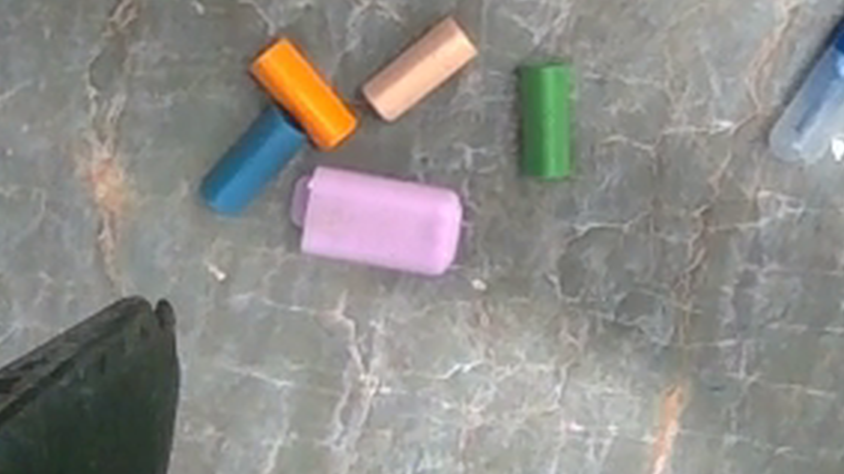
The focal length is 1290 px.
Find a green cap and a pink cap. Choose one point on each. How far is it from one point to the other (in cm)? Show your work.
Green cap: pixel (541, 76), depth ~ 34.0 cm
Pink cap: pixel (374, 219), depth ~ 33.6 cm
Difference in the image plane ~ 5.7 cm
Depth difference = 34.0 - 33.6 = 0.4 cm
Distance = sqrt(difference in the image plane**2 + depth difference**2) = sqrt(5.7**2 + 0.4**2) = 5.7 cm
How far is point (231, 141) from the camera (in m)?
0.347
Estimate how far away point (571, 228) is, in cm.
35.8
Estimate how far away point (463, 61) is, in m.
0.344
